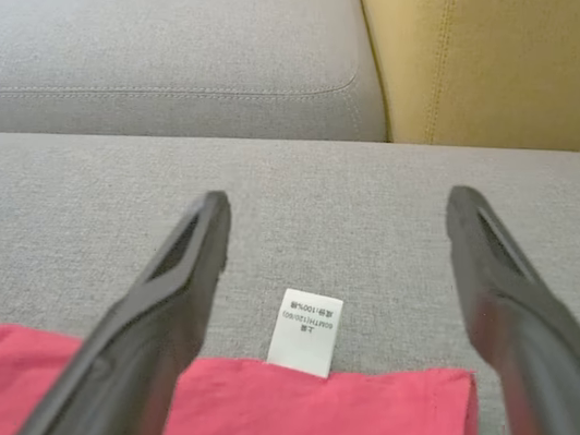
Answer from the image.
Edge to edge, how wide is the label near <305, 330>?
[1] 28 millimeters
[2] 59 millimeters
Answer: [1] 28 millimeters
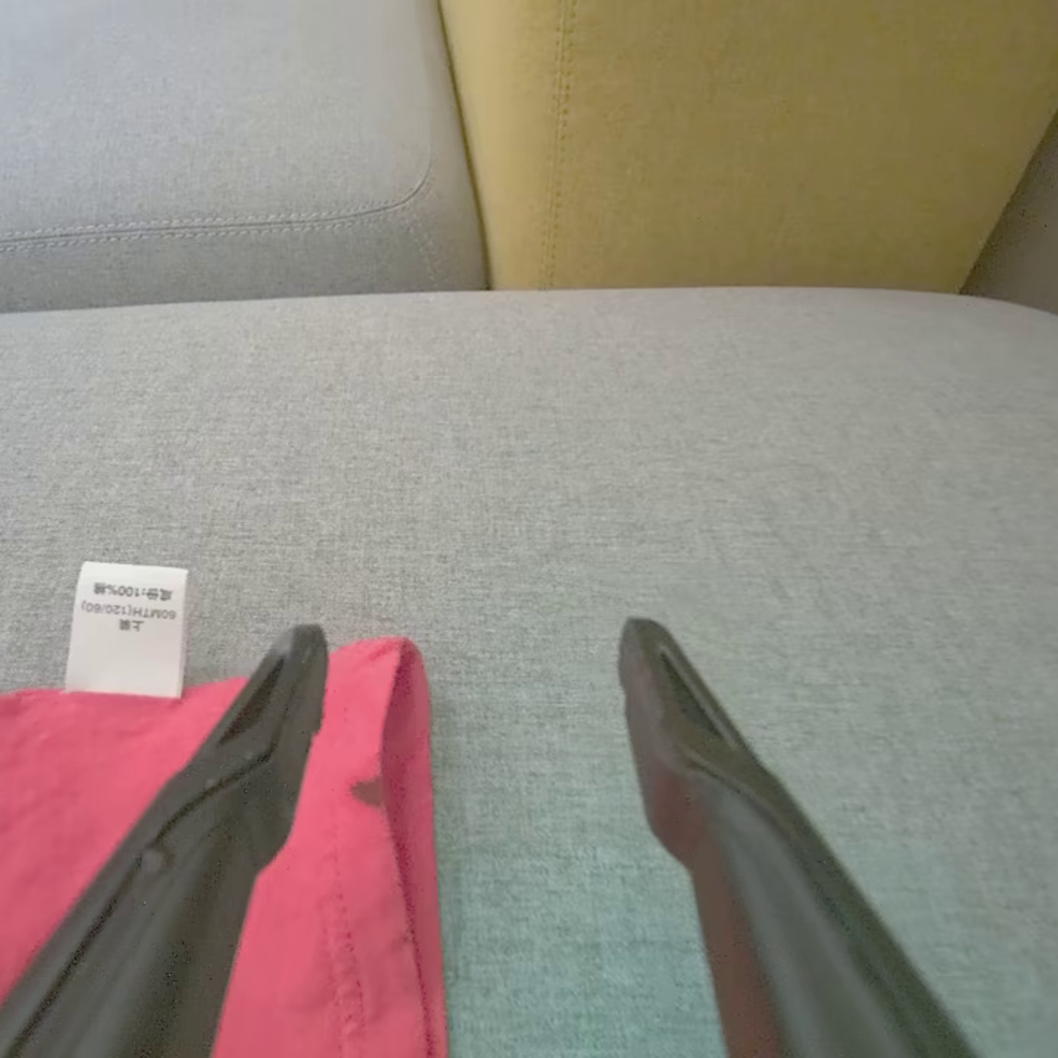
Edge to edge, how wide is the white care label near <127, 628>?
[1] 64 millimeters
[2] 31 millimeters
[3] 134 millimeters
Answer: [2] 31 millimeters
